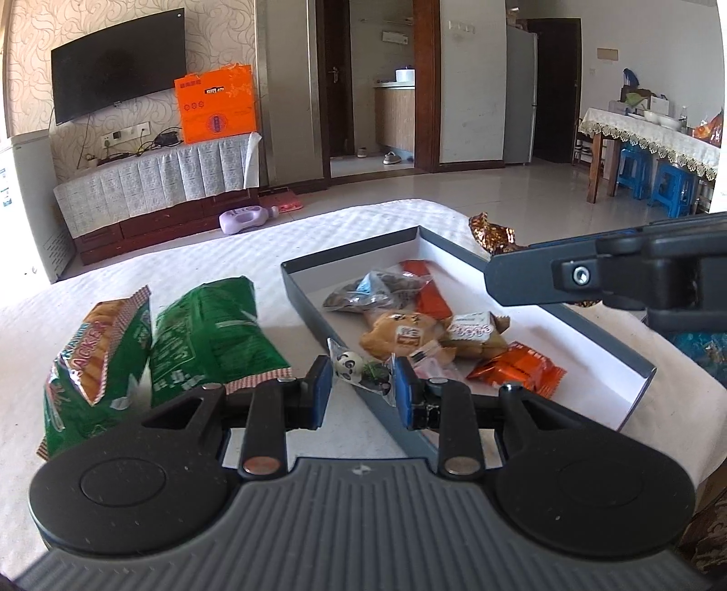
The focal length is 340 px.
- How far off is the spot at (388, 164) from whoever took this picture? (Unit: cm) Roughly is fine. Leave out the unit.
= 304
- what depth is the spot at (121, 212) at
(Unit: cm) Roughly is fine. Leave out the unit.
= 147
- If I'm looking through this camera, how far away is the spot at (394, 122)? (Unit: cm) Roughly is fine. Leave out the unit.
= 315
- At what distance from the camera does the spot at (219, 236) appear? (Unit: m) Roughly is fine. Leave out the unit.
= 1.69
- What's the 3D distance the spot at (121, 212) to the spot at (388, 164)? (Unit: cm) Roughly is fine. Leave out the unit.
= 233
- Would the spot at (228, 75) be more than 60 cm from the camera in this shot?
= yes
